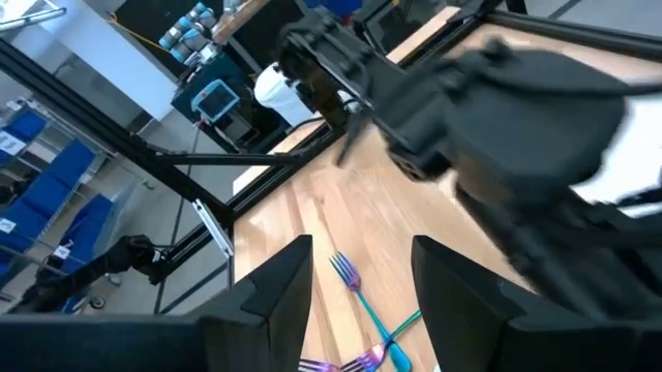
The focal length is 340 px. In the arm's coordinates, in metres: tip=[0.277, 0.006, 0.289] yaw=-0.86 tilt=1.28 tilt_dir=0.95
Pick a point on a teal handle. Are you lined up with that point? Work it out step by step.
Teal handle: pixel (398, 357)
Going straight down, the gripper lands: below the image
Error right in the image ≈ -0.142 m
Error up in the image ≈ 0.087 m
Image right, in the arm's axes = (cos(yaw), sin(yaw)) = (cos(-0.86), sin(-0.86)) = (0.652, -0.758)
Image up, in the arm's axes = (-sin(yaw), cos(yaw)) = (0.758, 0.652)
Move = error right × image right + error up × image up = -0.142 × (0.652, -0.758) + 0.087 × (0.758, 0.652) = (-0.027, 0.164) m
Goal = tip + move = (0.277, 0.006) + (-0.027, 0.164) = (0.250, 0.170) m
Length of the move = √((-0.027)² + 0.164²) = 0.166 m
Lined up (within 0.02 m)? 0.166 ≥ 0.02, so no
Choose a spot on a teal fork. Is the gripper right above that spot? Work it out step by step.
Teal fork: pixel (343, 267)
Going straight down, the gripper lands: below the image
Error right in the image ≈ -0.212 m
Error up in the image ≈ 0.237 m
Image right, in the arm's axes = (cos(yaw), sin(yaw)) = (cos(-0.86), sin(-0.86)) = (0.652, -0.758)
Image up, in the arm's axes = (-sin(yaw), cos(yaw)) = (0.758, 0.652)
Move = error right × image right + error up × image up = -0.212 × (0.652, -0.758) + 0.237 × (0.758, 0.652) = (0.041, 0.315) m
Goal = tip + move = (0.277, 0.006) + (0.041, 0.315) = (0.318, 0.321) m
Length of the move = √(0.041² + 0.315²) = 0.318 m
Lined up (within 0.02 m)? 0.318 ≥ 0.02, so no
